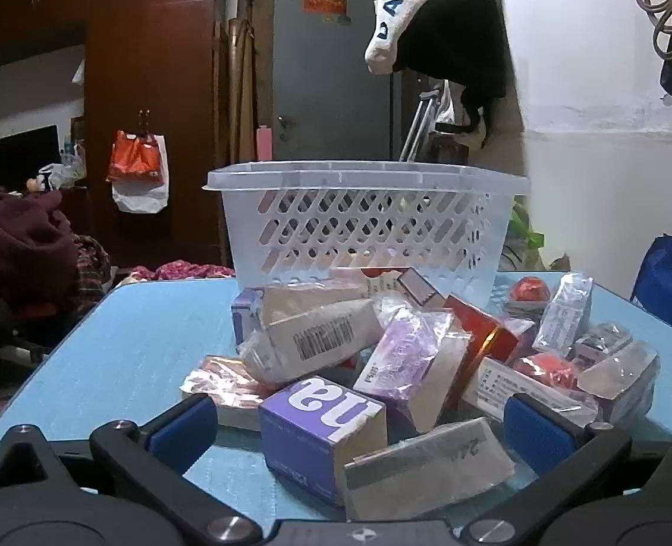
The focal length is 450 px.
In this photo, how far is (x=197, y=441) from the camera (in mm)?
122

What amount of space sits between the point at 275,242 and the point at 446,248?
0.149m

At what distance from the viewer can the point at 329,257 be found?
0.381 metres

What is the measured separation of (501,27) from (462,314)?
1442mm

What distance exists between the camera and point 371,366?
0.720 ft

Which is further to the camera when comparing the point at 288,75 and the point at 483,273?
the point at 288,75

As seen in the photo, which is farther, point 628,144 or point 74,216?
point 74,216

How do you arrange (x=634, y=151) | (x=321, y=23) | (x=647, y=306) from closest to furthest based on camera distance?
(x=647, y=306) < (x=634, y=151) < (x=321, y=23)

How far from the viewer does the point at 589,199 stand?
1.002 meters

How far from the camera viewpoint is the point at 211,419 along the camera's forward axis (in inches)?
5.11

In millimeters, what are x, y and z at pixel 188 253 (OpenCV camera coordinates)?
(-855, -121, 2478)

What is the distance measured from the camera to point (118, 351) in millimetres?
325

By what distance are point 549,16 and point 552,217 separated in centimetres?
61.7

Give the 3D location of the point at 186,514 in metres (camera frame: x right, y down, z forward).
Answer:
(-0.025, 0.039, 0.062)

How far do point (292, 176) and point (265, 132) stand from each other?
2540 mm

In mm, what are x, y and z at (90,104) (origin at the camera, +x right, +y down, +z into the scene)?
(-1430, -987, 2160)

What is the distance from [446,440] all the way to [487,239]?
0.828 feet

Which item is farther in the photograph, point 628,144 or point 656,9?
point 628,144

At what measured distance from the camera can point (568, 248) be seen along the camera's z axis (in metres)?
1.109

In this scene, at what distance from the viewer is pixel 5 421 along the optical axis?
0.219 metres

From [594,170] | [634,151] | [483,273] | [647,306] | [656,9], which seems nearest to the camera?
[483,273]

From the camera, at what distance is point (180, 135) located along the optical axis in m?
2.299

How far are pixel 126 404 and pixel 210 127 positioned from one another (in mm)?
2318
